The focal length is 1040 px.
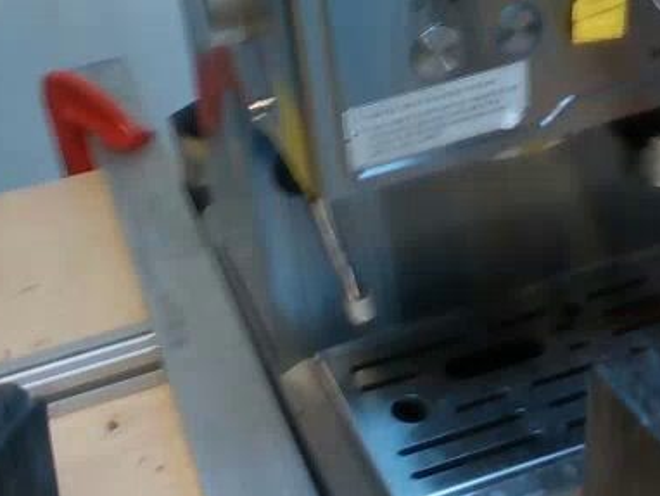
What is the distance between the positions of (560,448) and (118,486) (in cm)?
23.7

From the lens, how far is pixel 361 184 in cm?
37.0

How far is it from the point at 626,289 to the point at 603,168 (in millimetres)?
68

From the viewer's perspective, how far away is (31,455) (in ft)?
0.35

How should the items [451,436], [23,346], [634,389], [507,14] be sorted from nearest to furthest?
[634,389]
[507,14]
[451,436]
[23,346]

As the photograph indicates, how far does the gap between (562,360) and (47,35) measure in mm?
905

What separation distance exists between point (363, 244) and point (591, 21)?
0.19 m

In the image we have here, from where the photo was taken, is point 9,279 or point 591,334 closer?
point 591,334

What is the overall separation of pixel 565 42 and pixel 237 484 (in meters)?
0.26

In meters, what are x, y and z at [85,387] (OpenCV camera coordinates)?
(-0.144, 0.082, 0.614)

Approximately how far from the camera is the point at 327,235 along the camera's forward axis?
50.8 cm

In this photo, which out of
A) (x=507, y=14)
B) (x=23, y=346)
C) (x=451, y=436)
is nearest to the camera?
(x=507, y=14)

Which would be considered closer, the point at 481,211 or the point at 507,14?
the point at 507,14

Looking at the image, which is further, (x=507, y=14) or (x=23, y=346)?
(x=23, y=346)

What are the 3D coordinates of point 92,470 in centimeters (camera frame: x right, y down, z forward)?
(-13.1, 12.3, 57.9)

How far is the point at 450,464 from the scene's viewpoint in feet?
1.60

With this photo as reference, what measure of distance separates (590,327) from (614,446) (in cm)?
45.3

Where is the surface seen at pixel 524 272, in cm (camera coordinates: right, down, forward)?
(10.6, 1.3, 57.6)

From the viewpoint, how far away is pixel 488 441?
19.52 inches

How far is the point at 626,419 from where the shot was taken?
107mm

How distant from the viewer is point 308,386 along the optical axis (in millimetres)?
541

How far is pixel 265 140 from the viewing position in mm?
478

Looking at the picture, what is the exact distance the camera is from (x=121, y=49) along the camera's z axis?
1.29 m
